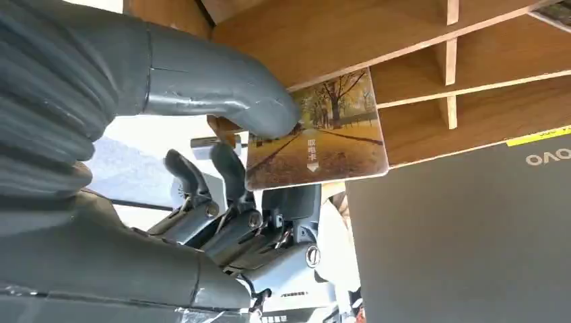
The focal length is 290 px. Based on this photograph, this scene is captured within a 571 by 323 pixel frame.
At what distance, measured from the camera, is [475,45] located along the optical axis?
0.415ft

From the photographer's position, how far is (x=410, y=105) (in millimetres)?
155

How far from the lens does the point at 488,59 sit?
0.397 ft

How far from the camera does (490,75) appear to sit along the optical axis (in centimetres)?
11.7

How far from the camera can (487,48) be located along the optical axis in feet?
0.405

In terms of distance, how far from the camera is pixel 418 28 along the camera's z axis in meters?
0.107

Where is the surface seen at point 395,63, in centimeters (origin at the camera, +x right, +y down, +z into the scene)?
(5.3, -4.9, 14.1)

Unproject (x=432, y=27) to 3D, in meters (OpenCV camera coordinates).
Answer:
(0.053, -0.049, 0.105)

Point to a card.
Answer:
(329, 135)

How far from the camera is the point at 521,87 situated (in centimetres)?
13.9

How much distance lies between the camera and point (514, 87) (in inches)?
5.51
